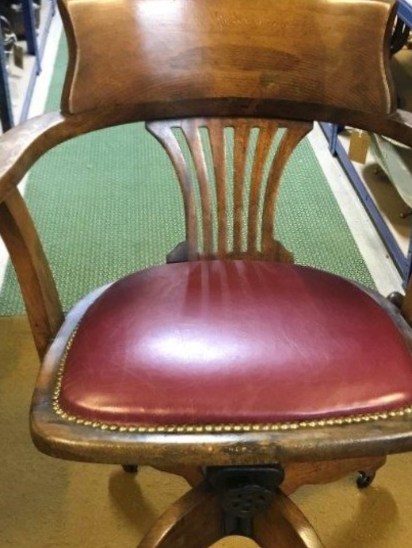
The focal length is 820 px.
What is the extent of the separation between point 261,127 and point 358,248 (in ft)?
3.37

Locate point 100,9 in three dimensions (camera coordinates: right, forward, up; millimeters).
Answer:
(-151, 1224, 379)

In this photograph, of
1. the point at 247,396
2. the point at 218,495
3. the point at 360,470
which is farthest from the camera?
the point at 360,470

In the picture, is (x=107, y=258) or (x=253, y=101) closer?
(x=253, y=101)

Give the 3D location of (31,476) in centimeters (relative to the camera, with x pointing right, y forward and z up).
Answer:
(-33, 154, -38)

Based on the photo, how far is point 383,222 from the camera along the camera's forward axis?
230 cm

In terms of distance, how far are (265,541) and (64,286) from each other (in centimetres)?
109

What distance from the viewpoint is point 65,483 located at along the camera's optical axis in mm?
1529

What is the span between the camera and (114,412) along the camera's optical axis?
940mm

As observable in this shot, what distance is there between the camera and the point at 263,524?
3.77 ft

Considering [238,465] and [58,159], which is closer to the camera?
[238,465]

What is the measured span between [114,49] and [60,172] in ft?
5.06

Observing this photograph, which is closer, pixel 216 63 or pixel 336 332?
pixel 336 332

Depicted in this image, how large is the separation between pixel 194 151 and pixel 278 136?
5.45 feet

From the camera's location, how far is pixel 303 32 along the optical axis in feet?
4.07

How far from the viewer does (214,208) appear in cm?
157

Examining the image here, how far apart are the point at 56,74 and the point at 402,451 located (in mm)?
2983

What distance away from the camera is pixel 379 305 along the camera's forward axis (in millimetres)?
1141

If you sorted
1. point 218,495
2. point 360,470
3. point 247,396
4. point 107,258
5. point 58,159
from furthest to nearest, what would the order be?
point 58,159, point 107,258, point 360,470, point 218,495, point 247,396

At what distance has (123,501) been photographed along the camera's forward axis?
1485 millimetres

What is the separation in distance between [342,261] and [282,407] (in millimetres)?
1319

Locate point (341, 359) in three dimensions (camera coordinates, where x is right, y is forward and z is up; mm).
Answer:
(166, 995, -105)

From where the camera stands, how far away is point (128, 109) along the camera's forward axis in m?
1.26
